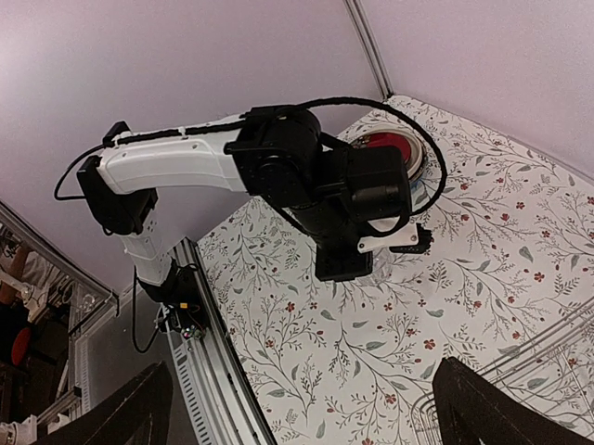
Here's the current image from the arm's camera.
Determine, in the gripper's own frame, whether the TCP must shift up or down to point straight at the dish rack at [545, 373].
down

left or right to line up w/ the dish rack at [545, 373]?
right

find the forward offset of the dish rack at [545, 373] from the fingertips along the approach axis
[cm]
11.9

